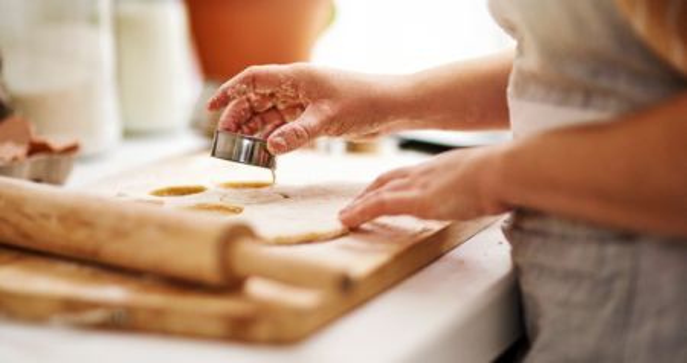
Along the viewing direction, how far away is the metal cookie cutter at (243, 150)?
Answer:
About 77.1 centimeters
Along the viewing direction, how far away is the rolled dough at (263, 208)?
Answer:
About 71.5 centimeters
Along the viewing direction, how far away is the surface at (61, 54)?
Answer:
About 100.2 centimeters
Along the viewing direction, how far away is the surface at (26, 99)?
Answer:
About 100.9 centimeters
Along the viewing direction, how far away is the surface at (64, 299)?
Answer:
About 54.1 centimeters
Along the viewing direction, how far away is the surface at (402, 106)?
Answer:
About 80.8 centimeters
